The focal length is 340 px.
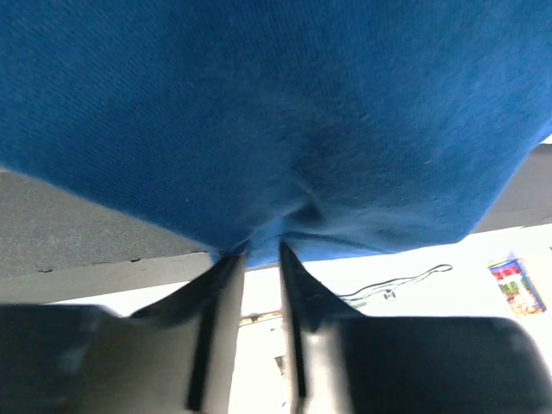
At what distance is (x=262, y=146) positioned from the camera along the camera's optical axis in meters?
0.076

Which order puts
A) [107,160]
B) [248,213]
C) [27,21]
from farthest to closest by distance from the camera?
[248,213] → [107,160] → [27,21]

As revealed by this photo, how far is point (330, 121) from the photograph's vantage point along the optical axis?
6.6cm

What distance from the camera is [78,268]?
5.16 inches

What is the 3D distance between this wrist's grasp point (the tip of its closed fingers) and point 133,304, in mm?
124

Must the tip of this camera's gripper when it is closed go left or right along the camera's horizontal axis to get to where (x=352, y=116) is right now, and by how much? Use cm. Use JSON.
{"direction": "right", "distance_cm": 2.1}

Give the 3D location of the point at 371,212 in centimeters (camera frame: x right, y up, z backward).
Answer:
(2.6, -0.1, -9.1)

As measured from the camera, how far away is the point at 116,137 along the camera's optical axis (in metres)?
0.062

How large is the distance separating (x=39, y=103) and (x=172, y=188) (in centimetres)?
3.4

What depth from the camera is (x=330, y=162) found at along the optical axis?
0.253 feet

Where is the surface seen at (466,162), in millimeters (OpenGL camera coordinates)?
(41, 10, -72)

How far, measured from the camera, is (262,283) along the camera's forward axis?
0.254 meters

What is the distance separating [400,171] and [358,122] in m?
0.017

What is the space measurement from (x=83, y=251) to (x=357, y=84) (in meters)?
0.110

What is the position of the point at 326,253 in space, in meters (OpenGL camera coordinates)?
(0.023, -0.019, -0.150)

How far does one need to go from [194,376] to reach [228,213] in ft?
0.159

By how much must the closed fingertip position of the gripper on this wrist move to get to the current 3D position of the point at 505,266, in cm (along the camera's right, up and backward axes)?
(50.3, -10.7, -57.0)

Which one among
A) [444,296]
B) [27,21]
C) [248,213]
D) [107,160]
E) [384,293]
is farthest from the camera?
[444,296]

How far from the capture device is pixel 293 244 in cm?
14.3

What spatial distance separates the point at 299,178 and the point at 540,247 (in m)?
0.693

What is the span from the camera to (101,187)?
0.070 metres

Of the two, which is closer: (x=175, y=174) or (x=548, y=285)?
(x=175, y=174)

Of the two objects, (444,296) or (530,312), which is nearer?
(530,312)

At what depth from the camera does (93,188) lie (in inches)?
2.71

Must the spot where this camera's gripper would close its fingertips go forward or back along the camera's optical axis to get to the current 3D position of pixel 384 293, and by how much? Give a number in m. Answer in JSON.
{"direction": "forward", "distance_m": 0.514}

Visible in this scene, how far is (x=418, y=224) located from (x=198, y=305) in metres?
0.061

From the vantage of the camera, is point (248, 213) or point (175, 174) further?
point (248, 213)
